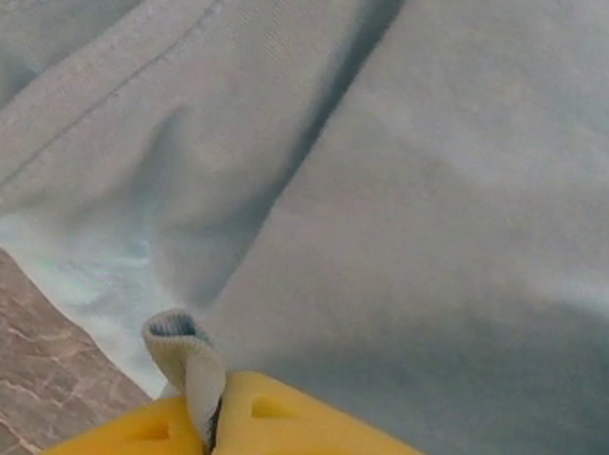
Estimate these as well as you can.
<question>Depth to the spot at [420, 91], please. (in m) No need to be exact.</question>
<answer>Around 0.12 m.</answer>
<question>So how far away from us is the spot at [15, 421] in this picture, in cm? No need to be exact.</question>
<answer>Around 15 cm.</answer>
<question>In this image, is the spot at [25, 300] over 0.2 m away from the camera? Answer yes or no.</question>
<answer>No.</answer>
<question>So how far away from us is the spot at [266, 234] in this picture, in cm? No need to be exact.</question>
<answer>Around 13 cm.</answer>
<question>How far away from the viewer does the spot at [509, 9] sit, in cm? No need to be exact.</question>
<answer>Around 12 cm.</answer>
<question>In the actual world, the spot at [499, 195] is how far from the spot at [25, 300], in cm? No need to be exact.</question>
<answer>Around 10 cm.</answer>
